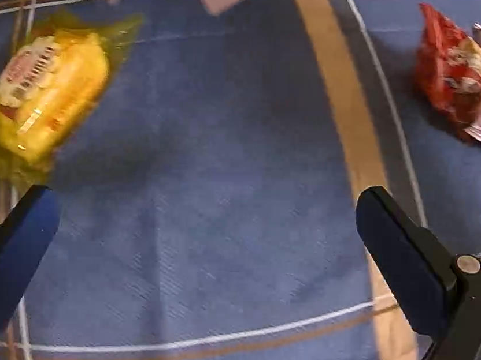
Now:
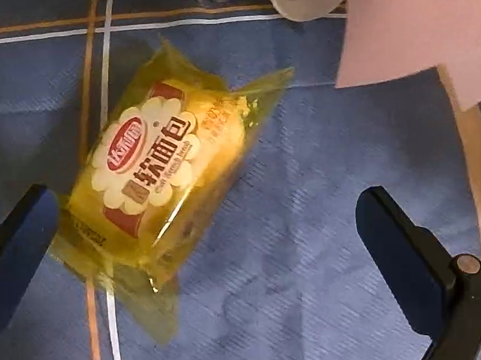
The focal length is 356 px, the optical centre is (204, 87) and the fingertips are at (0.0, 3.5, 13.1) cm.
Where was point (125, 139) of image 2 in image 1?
[19, 64]
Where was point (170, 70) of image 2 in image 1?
[60, 23]
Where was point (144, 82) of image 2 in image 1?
[39, 31]
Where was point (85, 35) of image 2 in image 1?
[17, 11]
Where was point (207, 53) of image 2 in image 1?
[99, 17]
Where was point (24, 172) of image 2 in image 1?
out of view
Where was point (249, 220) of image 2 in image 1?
[115, 133]
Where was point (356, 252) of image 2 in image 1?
[208, 167]
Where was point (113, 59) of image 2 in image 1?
[34, 26]
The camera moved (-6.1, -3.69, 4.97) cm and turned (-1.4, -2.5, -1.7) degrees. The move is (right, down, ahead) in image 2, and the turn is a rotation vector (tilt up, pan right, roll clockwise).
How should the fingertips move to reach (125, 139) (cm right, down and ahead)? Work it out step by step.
In image 1: (19, 64)
Lens distortion: significant, but it mostly cancels in the depth
With the camera's turn undone = (19, 64) rotated by (1.4, 2.5, 1.7) degrees = (39, 51)
Disparity in y = 51 - 139 = -88 px
Pixels from centre = 51 - 87 = -36 px
Depth = (focal length · move down - pixels from centre · move ahead) / disparity = (356 · (-3.69) - (-36) · 4.97) / (-88) = (-1313.64 - (-178.92)) / (-88) = -1134.72 / (-88) = 12.9 cm
Right of the camera = (x - centre x) · depth / focal length = (125 - 204) · 12.9 / 356 = -2.9 cm
Down from the camera = (y - centre y) · depth / focal length = (139 - 87) · 12.9 / 356 = 1.9 cm
From the fingertips = (right, down, depth) - fingertips = (-2.9, 1.9, 12.9) - (0.0, 3.5, 13.1) = (-2.9, -1.6, -0.2) cm
Is that point where the fingertips would close? maybe
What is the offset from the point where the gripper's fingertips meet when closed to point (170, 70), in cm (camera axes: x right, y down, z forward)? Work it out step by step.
In image 1: (60, 23)
Lens distortion: too large to triangulate
Depth ≈ 13.8 cm
Right of the camera = (x - centre x) · depth / focal length = (170 - 204) · 13.8 / 356 = -1.3 cm
Down from the camera = (y - centre y) · depth / focal length = (70 - 87) · 13.8 / 356 = -0.7 cm
From the fingertips = (right, down, depth) - fingertips = (-1.3, -0.7, 13.8) - (0.0, 3.5, 13.1) = (-1.3, -4.2, 0.7) cm
Is that point where the fingertips would close? no
